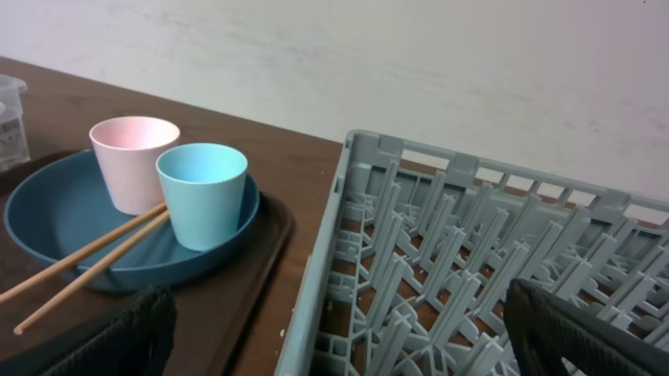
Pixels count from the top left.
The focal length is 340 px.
Input: Looking at a transparency of this image from its reverse side, is the dishwasher rack seen at [439, 260] to the right or left?
Output: Left
Input: Quick one, camera's view: which side of the pale pink cup seen at [133, 157] is closer to the gripper, right or left?
Output: Right
